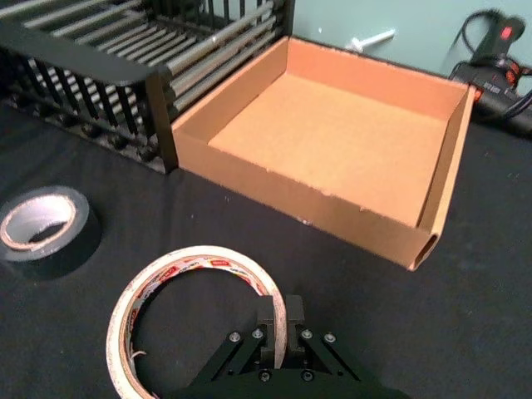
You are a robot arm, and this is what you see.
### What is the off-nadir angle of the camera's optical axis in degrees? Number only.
42

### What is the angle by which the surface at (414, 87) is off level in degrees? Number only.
86

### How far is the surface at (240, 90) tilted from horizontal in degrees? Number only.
89

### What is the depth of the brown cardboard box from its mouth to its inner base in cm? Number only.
4

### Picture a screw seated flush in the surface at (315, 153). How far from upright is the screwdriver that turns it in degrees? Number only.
0

